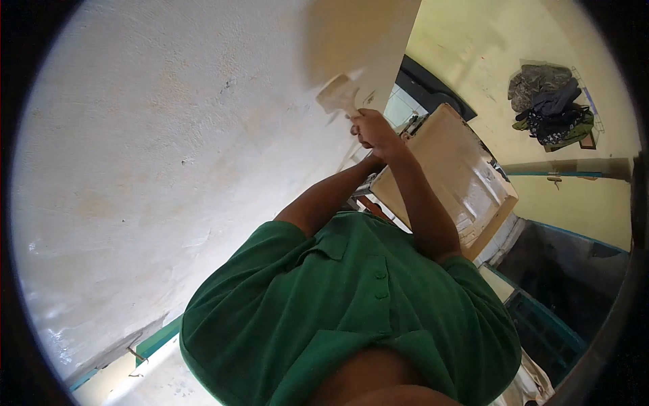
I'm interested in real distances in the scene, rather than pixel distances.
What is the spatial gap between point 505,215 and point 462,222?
130mm

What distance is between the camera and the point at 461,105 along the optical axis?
1.44 meters

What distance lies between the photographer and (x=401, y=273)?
231 millimetres

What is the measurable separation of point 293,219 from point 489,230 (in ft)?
1.60

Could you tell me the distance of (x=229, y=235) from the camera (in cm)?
71.0

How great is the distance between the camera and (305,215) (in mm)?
389

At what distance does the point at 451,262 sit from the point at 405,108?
1941 millimetres

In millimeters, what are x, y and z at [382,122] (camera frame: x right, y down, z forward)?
(92, -140, 332)

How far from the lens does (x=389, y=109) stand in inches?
76.78

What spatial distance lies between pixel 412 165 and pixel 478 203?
0.28 m

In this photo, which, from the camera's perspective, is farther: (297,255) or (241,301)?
(297,255)

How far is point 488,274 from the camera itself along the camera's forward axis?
5.442ft

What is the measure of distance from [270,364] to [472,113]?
2.06m

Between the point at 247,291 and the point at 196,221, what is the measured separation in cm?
36.3

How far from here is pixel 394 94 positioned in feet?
6.00

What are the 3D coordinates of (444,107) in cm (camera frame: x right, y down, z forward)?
(26.6, -22.3, 38.7)

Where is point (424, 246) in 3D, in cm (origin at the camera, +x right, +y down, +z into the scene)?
(16.3, 7.3, 32.5)

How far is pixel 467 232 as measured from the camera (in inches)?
17.51

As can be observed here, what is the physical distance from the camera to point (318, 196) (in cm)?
40.3
